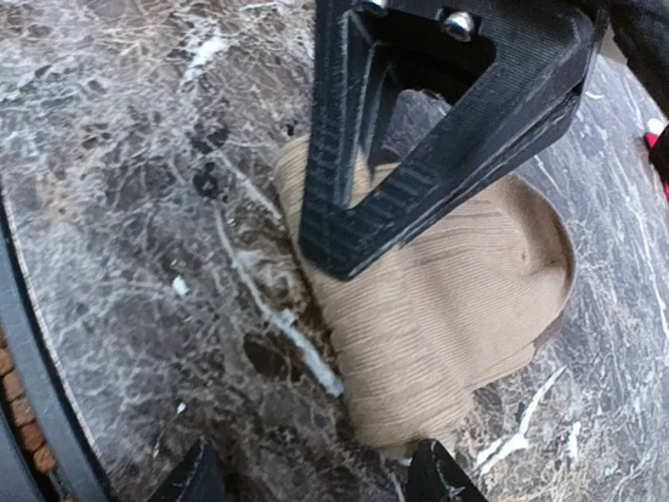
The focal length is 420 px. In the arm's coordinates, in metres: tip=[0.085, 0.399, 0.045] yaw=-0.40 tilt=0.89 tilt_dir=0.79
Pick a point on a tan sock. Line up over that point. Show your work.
Tan sock: at (446, 316)
Going straight down, the gripper lands at: (262, 421)
Gap right in the picture: about 0.058 m
Gap up in the picture: about 0.033 m
Picture right, in the arm's axes = (cos(yaw), sin(yaw)) = (cos(-0.40), sin(-0.40)) = (0.921, -0.389)
Picture up, in the arm's axes = (-sin(yaw), cos(yaw)) = (0.389, 0.921)
Move = gap right * picture right + gap up * picture up = 0.058 * (0.921, -0.389) + 0.033 * (0.389, 0.921) = (0.066, 0.008) m
Target = tip + move = (0.085, 0.399) + (0.066, 0.008) = (0.151, 0.407) m
Length of the move = sqrt(0.066^2 + 0.008^2) = 0.066 m
Already lined up (within 0.02 m)? 0.066 >= 0.02, so no
